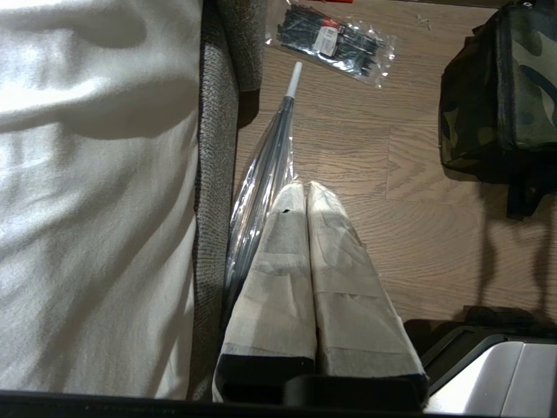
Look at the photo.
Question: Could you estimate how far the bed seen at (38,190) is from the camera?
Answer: 125 mm

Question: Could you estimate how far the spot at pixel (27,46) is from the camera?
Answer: 120 mm

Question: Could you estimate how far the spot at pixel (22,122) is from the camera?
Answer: 119 mm

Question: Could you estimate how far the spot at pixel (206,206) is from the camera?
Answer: 359 mm

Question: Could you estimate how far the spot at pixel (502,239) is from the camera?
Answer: 667 mm

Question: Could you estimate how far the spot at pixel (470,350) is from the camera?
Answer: 399 mm

